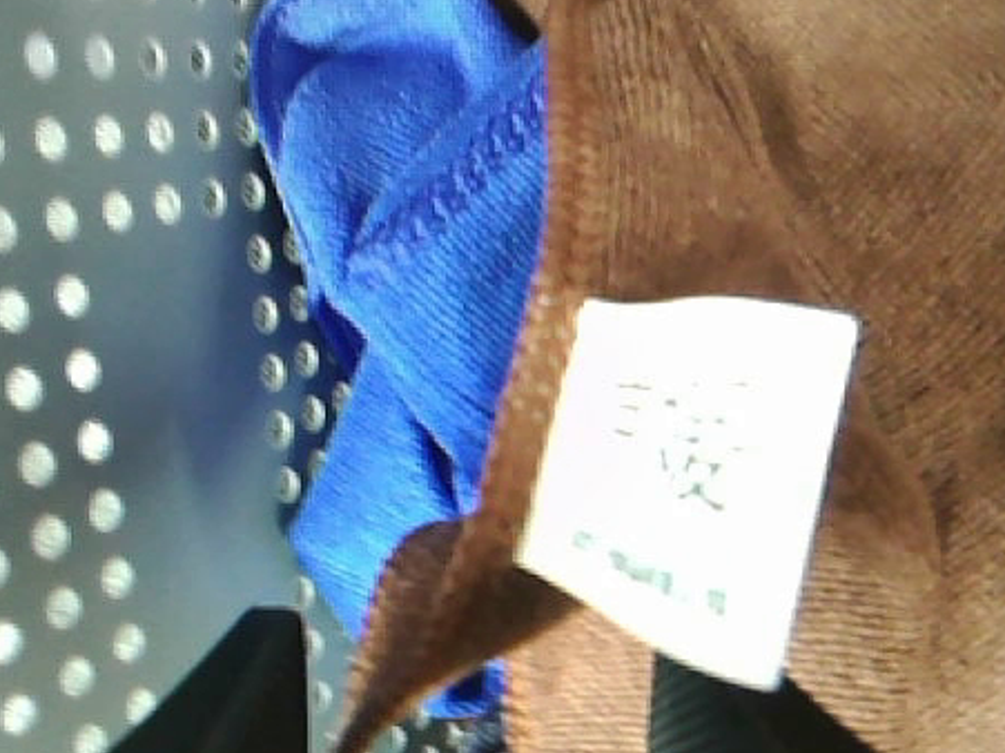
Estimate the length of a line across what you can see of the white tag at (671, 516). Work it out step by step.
Real span ~ 2.6 cm
Endpoints: (643, 640), (723, 297)
Span in pixels = sqrt((723 - 643)**2 + (640 - 297)**2) = 352 px
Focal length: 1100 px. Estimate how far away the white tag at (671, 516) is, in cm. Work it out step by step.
Distance = focal length * real span / span in pixels = 1100 * 2.6 / 352 = 8.1 cm
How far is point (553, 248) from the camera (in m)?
0.104
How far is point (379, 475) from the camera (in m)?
0.181
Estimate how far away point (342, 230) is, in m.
0.165
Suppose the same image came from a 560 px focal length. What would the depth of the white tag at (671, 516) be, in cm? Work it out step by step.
Distance = focal length * real span / span in pixels = 560 * 2.6 / 352 = 4.1 cm
